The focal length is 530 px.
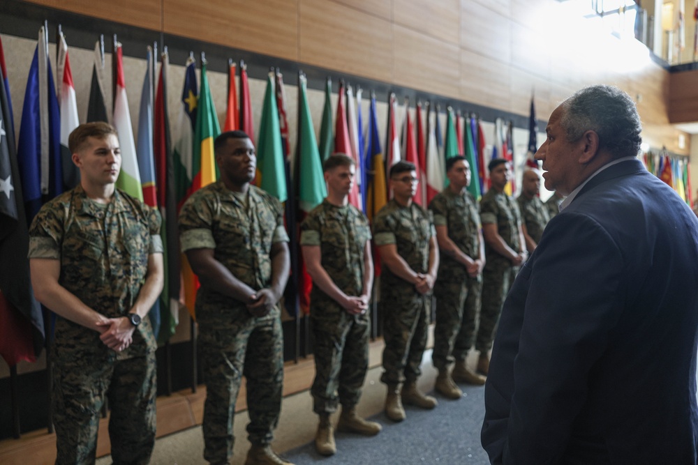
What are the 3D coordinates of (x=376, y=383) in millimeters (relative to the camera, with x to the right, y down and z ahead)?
(187, 1026, 3623)

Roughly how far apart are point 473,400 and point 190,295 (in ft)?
6.05

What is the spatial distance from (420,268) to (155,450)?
5.61ft

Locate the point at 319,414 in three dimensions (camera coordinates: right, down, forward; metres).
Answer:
(-0.15, 0.92, 2.70)

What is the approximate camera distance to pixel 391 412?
3033 millimetres

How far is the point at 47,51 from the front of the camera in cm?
242

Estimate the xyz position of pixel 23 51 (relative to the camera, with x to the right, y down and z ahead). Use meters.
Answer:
(-1.49, -0.83, 2.45)

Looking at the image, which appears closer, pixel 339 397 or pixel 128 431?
pixel 128 431

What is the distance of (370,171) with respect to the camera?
397cm

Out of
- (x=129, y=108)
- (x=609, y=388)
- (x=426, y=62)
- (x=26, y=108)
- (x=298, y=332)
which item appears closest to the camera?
(x=609, y=388)

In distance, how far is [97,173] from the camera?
1953 millimetres

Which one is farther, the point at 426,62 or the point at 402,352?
the point at 426,62

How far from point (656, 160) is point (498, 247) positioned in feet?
22.5

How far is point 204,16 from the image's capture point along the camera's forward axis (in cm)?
319

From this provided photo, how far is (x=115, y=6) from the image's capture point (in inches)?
110

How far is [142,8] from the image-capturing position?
2.90 meters

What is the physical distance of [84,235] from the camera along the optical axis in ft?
6.26

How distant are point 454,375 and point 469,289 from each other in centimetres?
61

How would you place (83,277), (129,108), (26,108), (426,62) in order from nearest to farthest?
(83,277) < (26,108) < (129,108) < (426,62)

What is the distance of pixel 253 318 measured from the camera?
7.54 ft

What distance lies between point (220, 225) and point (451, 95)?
3.48 meters

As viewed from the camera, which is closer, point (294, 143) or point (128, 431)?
point (128, 431)

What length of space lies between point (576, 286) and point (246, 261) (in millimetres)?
1633
